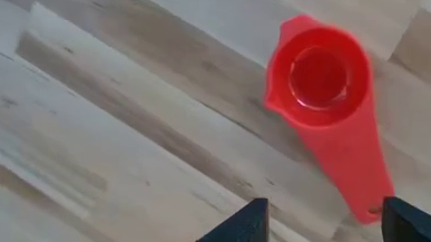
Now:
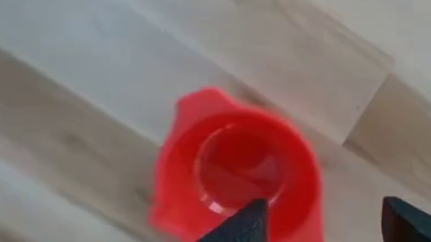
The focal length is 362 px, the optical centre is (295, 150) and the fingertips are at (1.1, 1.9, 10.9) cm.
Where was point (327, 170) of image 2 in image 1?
[376, 78]
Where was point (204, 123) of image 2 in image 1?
[299, 37]
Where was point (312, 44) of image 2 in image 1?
out of view
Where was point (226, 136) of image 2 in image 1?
[312, 51]
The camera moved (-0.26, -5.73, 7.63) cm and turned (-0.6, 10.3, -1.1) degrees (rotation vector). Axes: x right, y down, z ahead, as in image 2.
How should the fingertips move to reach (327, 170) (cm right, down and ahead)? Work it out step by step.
Same point in image 1: (376, 78)
Lens distortion: small
Corrected for the turn = (376, 78) rotated by (0.6, -10.3, 1.1) degrees = (311, 77)
Parallax in y = 77 − 170 = -93 px
Pixels from centre = 77 − 150 = -73 px
Depth = (focal length × move down − pixels from centre × move ahead) / parallax = (362 × (-5.73) − (-73) × 7.63) / (-93) = (-2074.26 − (-556.99)) / (-93) = -1517.27 / (-93) = 16.3 cm
Right of the camera = (x − centre x) × depth / focal length = (327 − 295) × 16.3 / 362 = 1.4 cm
Down from the camera = (y − centre y) × depth / focal length = (170 − 150) × 16.3 / 362 = 0.9 cm
From the fingertips = (right, down, depth) − fingertips = (1.4, 0.9, 16.3) − (1.1, 1.9, 10.9) = (0.3, -1.0, 5.4) cm
Is that point where the fingertips would close? no
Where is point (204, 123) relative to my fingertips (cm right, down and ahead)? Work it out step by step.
Same point in image 1: (299, 37)
Lens distortion: small
Corrected for the turn = (299, 37) rotated by (0.6, -10.3, 1.1) degrees = (236, 31)
Parallax in y = 31 − 123 = -92 px
Pixels from centre = 31 − 150 = -119 px
Depth = (focal length × move down − pixels from centre × move ahead) / parallax = (362 × (-5.73) − (-119) × 7.63) / (-92) = (-2074.26 − (-907.97)) / (-92) = -1166.29 / (-92) = 12.7 cm
Right of the camera = (x − centre x) × depth / focal length = (204 − 295) × 12.7 / 362 = -3.2 cm
Down from the camera = (y − centre y) × depth / focal length = (123 − 150) × 12.7 / 362 = -0.9 cm
From the fingertips = (right, down, depth) − fingertips = (-3.2, -0.9, 12.7) − (1.1, 1.9, 10.9) = (-4.3, -2.8, 1.8) cm
Is that point where the fingertips would close? no
